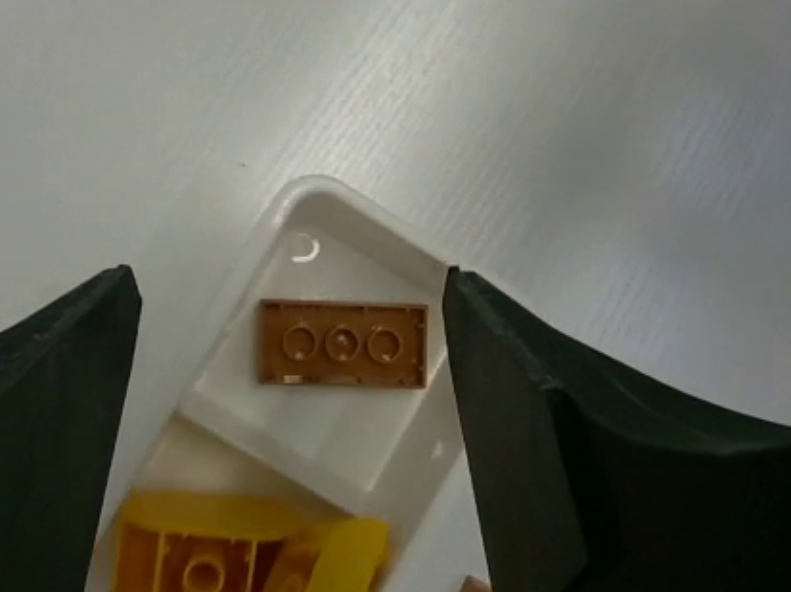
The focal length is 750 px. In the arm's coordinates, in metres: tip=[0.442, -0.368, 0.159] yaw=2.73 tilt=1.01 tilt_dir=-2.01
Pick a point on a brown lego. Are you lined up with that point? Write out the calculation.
Brown lego: at (328, 343)
Spot straight below the gripper: (284, 292)
Error right in the picture ≈ 0.017 m
Error up in the picture ≈ -0.019 m
Picture right, in the arm's axes = (cos(yaw), sin(yaw)) = (cos(2.73), sin(2.73)) = (-0.916, 0.400)
Picture up, in the arm's axes = (-sin(yaw), cos(yaw)) = (-0.400, -0.916)
Move = error right × picture right + error up × picture up = 0.017 × (-0.916, 0.400) + (-0.019) × (-0.400, -0.916) = (-0.008, 0.024) m
Target = tip + move = (0.442, -0.368) + (-0.008, 0.024) = (0.434, -0.344) m
Distance to move = √((-0.008)² + 0.024²) = 0.025 m
Lined up (within 0.02 m)? 0.025 ≥ 0.02, so no
